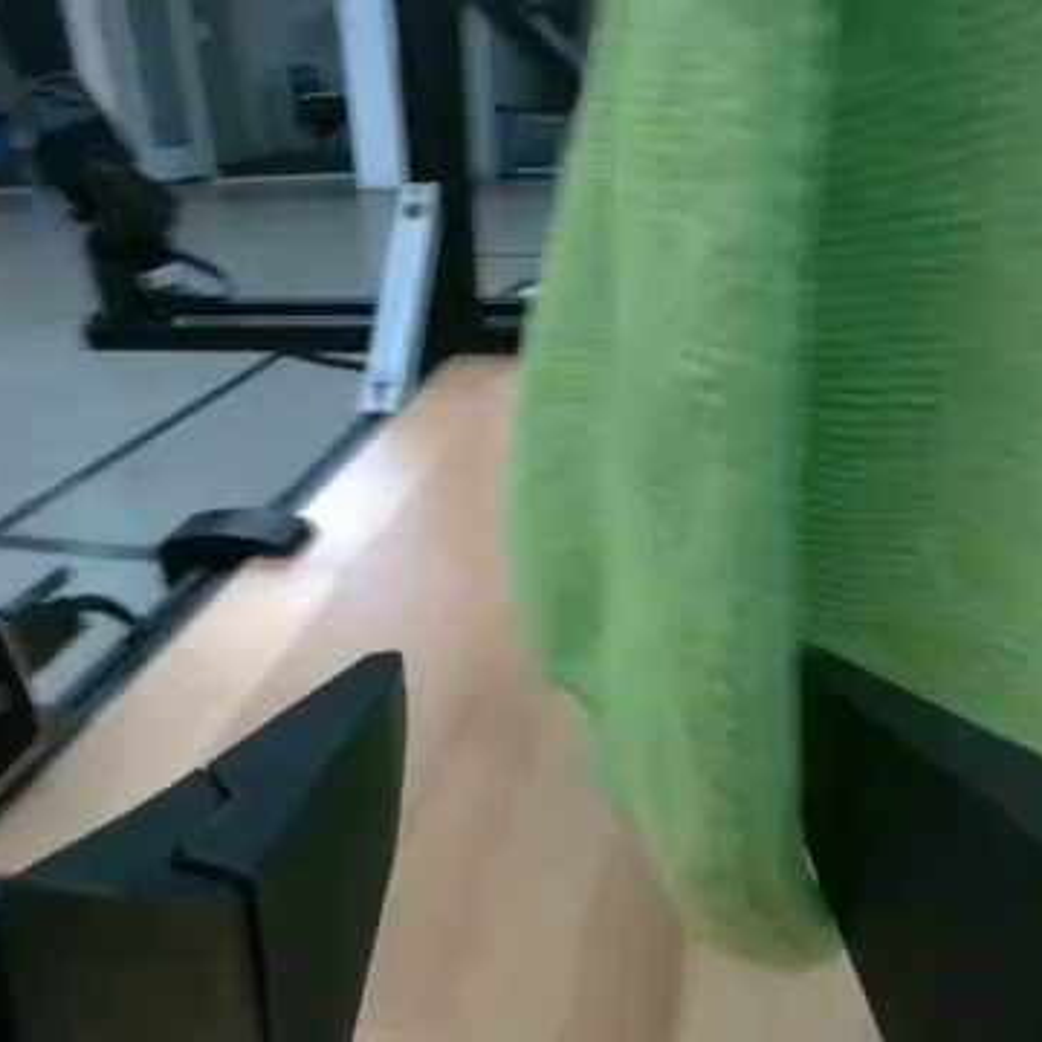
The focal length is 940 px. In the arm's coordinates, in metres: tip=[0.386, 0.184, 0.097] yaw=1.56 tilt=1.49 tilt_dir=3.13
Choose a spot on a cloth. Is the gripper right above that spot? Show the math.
Cloth: pixel (837, 438)
Going straight down, the gripper lands: below the image
Error right in the image: about 0.030 m
Error up in the image: about 0.008 m
Image right, in the arm's axes = (cos(yaw), sin(yaw)) = (cos(1.56), sin(1.56)) = (0.011, 1.000)
Image up, in the arm's axes = (-sin(yaw), cos(yaw)) = (-1.000, 0.011)
Move = error right * image right + error up * image up = 0.030 * (0.011, 1.000) + 0.008 * (-1.000, 0.011) = (-0.008, 0.030) m
Target = tip + move = (0.386, 0.184) + (-0.008, 0.030) = (0.378, 0.214) m
Length of the move = sqrt((-0.008)^2 + 0.030^2) = 0.031 m
Lined up (within 0.02 m)? 0.031 >= 0.02, so no
